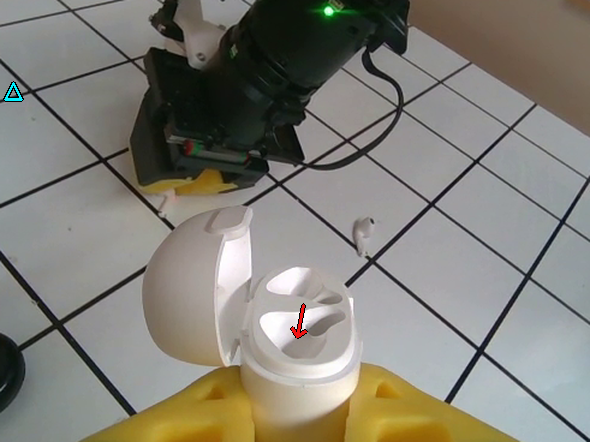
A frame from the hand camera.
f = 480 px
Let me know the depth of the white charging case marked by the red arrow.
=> 0.086 m
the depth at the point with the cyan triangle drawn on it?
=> 0.389 m
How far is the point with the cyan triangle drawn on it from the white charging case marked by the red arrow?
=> 0.404 m
